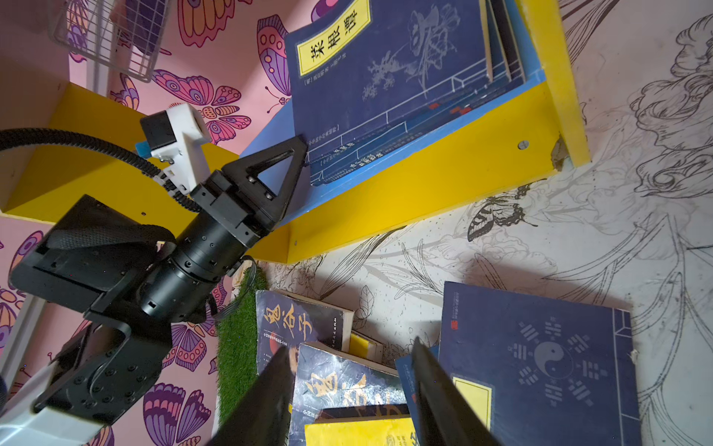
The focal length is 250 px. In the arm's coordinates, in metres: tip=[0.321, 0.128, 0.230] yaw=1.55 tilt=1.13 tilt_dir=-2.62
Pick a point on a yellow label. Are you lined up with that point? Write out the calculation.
Yellow label: at (318, 50)
Going straight down, the gripper lands at: (510, 347)
Gap right in the image ≈ -0.059 m
Gap up in the image ≈ 0.247 m
Image right, in the arm's axes = (cos(yaw), sin(yaw)) = (cos(1.55), sin(1.55)) = (0.021, 1.000)
Image up, in the arm's axes = (-sin(yaw), cos(yaw)) = (-1.000, 0.021)
Move = gap right × image right + gap up × image up = -0.059 × (0.021, 1.000) + 0.247 × (-1.000, 0.021) = (-0.248, -0.054) m
New position = tip + move = (0.321, 0.128) + (-0.248, -0.054) = (0.073, 0.074) m
Length of the move = √((-0.248)² + (-0.054)²) = 0.254 m
Lined up (within 0.02 m)? 0.254 ≥ 0.02, so no
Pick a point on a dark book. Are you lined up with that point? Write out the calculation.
Dark book: at (533, 356)
Going straight down, the gripper lands at: (510, 347)
Gap right in the image ≈ 0.013 m
Gap up in the image ≈ -0.007 m
Image right, in the arm's axes = (cos(yaw), sin(yaw)) = (cos(1.55), sin(1.55)) = (0.021, 1.000)
Image up, in the arm's axes = (-sin(yaw), cos(yaw)) = (-1.000, 0.021)
Move = gap right × image right + gap up × image up = 0.013 × (0.021, 1.000) + (-0.007) × (-1.000, 0.021) = (0.007, 0.013) m
New position = tip + move = (0.321, 0.128) + (0.007, 0.013) = (0.328, 0.141) m
Length of the move = √(0.007² + 0.013²) = 0.015 m
Lined up (within 0.02 m)? 0.015 < 0.02, so yes
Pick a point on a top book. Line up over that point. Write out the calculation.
Top book: at (382, 59)
Going straight down, the gripper lands at: (510, 347)
Gap right in the image ≈ 0.003 m
Gap up in the image ≈ 0.188 m
Image right, in the arm's axes = (cos(yaw), sin(yaw)) = (cos(1.55), sin(1.55)) = (0.021, 1.000)
Image up, in the arm's axes = (-sin(yaw), cos(yaw)) = (-1.000, 0.021)
Move = gap right × image right + gap up × image up = 0.003 × (0.021, 1.000) + 0.188 × (-1.000, 0.021) = (-0.188, 0.007) m
New position = tip + move = (0.321, 0.128) + (-0.188, 0.007) = (0.133, 0.135) m
Length of the move = √((-0.188)² + 0.007²) = 0.188 m
Lined up already (within 0.02 m)? 0.188 ≥ 0.02, so no
